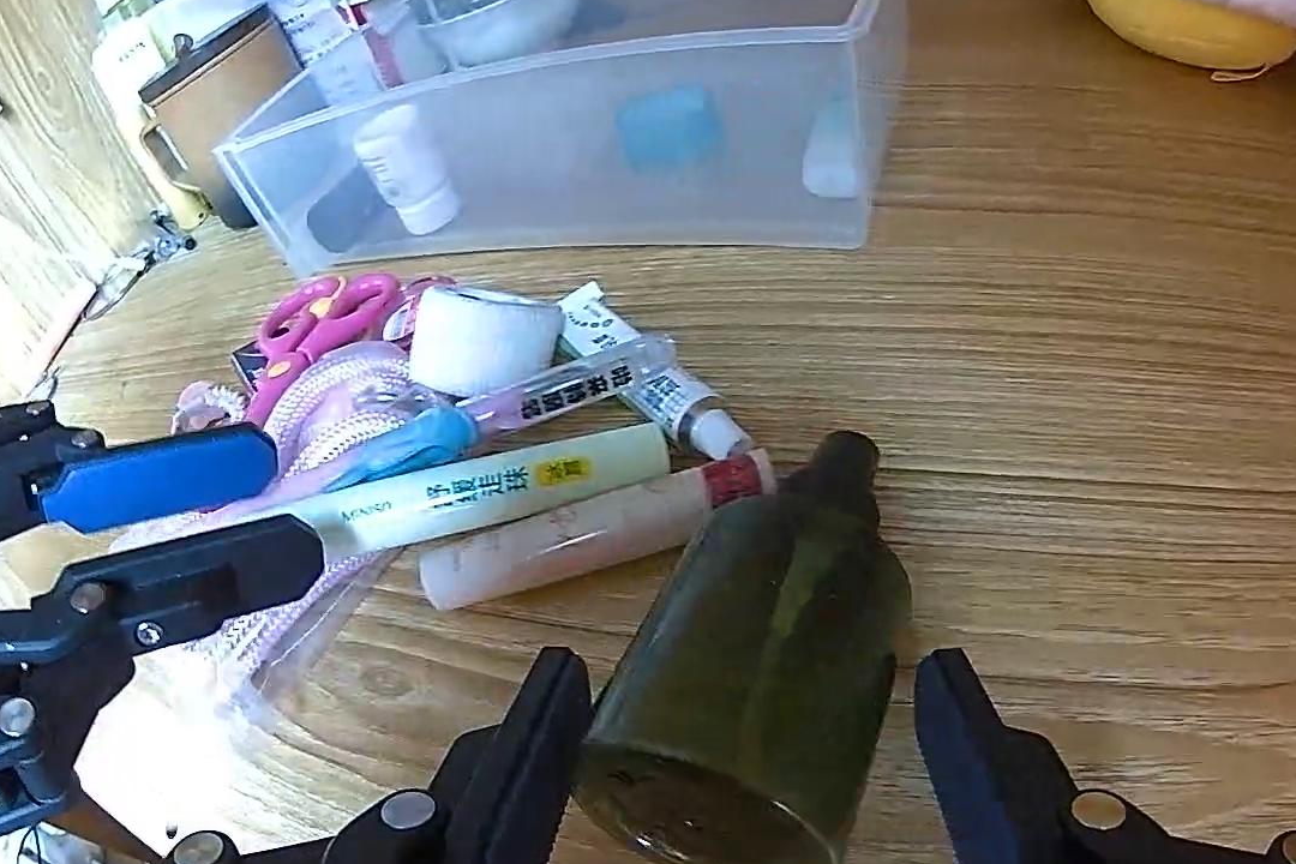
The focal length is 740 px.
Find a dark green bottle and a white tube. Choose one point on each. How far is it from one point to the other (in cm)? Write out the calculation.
Dark green bottle: pixel (737, 719), depth ≈ 9.5 cm
White tube: pixel (643, 519), depth ≈ 15.5 cm
Gap across the image ≈ 3.1 cm
Depth gap = 15.5 - 9.5 = 6.0 cm
Straight-line distance = √(gap across the image² + depth gap²) = √(3.1² + 6.0²) = 6.8 cm
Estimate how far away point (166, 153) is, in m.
0.33
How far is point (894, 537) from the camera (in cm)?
15.7
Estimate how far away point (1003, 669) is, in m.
0.13
